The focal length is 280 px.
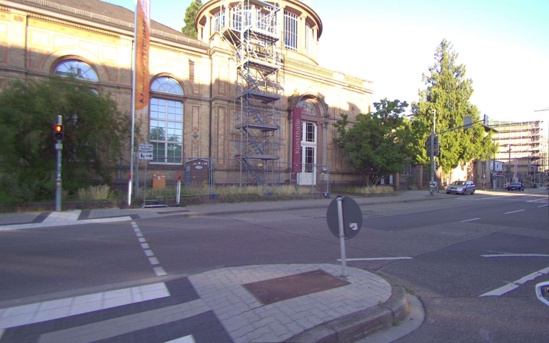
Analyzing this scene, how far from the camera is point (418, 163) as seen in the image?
35.0 metres

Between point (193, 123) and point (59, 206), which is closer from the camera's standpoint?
point (59, 206)

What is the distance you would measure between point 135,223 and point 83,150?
7.81m

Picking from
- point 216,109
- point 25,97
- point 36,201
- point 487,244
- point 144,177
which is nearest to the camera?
point 487,244

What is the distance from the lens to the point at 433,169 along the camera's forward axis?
3112 cm

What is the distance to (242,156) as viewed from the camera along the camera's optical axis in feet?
63.8

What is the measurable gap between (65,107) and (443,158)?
129ft

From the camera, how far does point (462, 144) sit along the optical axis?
37207mm

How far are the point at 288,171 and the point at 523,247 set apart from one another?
16.7 meters

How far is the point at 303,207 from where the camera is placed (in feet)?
45.9

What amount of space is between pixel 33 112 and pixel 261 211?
9.62 metres

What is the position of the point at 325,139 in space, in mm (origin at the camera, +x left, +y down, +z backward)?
(-4372, -2890, -25077)

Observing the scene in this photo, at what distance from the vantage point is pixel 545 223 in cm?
953

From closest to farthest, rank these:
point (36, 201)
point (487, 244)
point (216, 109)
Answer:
point (487, 244), point (36, 201), point (216, 109)

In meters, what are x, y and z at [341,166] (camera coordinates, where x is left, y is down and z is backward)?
(-6.05, -0.66, -26.22)

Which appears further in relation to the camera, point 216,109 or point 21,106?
point 216,109

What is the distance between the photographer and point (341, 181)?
84.4 ft

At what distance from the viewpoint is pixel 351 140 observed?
2216cm

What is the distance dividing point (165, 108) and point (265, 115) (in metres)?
7.04

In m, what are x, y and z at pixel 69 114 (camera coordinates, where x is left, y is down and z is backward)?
(9.32, -2.57, -12.71)

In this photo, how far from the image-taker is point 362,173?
23971 millimetres

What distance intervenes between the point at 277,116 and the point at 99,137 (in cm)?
1264

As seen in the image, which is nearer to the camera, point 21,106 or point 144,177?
point 21,106
